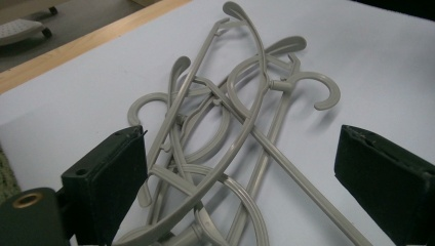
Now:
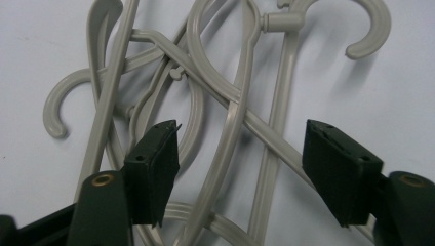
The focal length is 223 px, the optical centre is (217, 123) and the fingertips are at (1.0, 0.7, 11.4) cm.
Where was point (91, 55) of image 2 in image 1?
[169, 84]
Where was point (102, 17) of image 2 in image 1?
[178, 67]
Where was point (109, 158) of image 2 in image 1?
[170, 140]
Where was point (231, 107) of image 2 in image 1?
[246, 121]
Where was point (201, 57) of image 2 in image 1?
[233, 95]
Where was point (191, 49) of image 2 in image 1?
[228, 90]
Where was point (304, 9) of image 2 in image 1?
[294, 82]
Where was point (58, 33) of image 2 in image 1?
[145, 72]
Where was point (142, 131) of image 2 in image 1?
[189, 130]
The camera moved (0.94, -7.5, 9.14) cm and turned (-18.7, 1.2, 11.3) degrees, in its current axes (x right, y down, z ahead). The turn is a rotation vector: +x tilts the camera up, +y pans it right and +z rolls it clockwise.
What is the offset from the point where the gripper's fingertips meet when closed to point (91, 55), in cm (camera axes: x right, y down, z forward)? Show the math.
Match in image 1: (169, 84)
Lens distortion: small
Without the rotation = (169, 84) rotated by (18.7, -1.2, -11.3) degrees = (143, 14)
Disparity in x = 143 − 91 = 52 px
Pixels from centre = 143 − 217 = -74 px
Depth = (focal length × move right − pixels from centre × move ahead) ÷ disparity = (223 × 0.94 − (-74) × 9.14) ÷ 52 = (209.62 − (-676.36)) ÷ 52 = 885.98 ÷ 52 = 17.0 cm
Right of the camera = (x − centre x) × depth ÷ focal length = (91 − 217) × 17.0 ÷ 223 = -9.6 cm
Down from the camera = (y − centre y) × depth ÷ focal length = (55 − 123) × 17.0 ÷ 223 = -5.2 cm
From the fingertips = (right, down, depth) − fingertips = (-9.6, -5.2, 17.0) − (1.0, 0.7, 11.4) = (-10.6, -5.9, 5.6) cm
Between the fingers? no
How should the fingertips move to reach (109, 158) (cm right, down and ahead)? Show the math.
Match in image 1: (170, 140)
Lens distortion: small
Without the rotation = (170, 140) rotated by (18.7, -1.2, -11.3) degrees = (161, 76)
Disparity in y = 76 − 158 = -82 px
Pixels from centre = 76 − 123 = -47 px
Depth = (focal length × move down − pixels from centre × move ahead) ÷ disparity = (223 × (-7.5) − (-47) × 9.14) ÷ (-82) = (-1672.5 − (-429.58)) ÷ (-82) = -1242.92 ÷ (-82) = 15.2 cm
Right of the camera = (x − centre x) × depth ÷ focal length = (109 − 217) × 15.2 ÷ 223 = -7.4 cm
Down from the camera = (y − centre y) × depth ÷ focal length = (158 − 123) × 15.2 ÷ 223 = 2.4 cm
From the fingertips = (right, down, depth) − fingertips = (-7.4, 2.4, 15.2) − (1.0, 0.7, 11.4) = (-8.4, 1.7, 3.8) cm
Between the fingers? no
